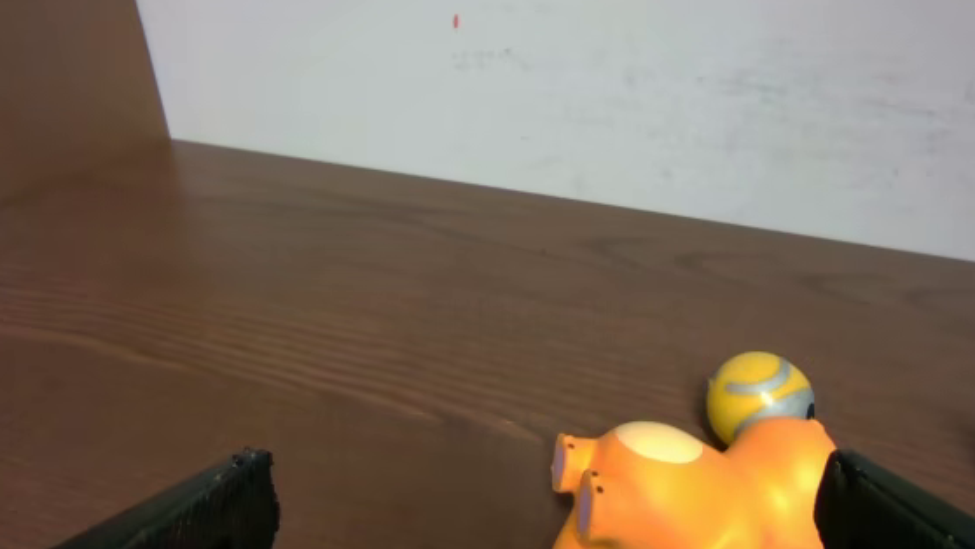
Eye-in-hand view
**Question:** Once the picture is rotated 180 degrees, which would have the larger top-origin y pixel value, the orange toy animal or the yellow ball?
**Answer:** the yellow ball

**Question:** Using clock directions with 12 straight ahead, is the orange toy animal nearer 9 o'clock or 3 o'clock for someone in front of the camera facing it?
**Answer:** 9 o'clock

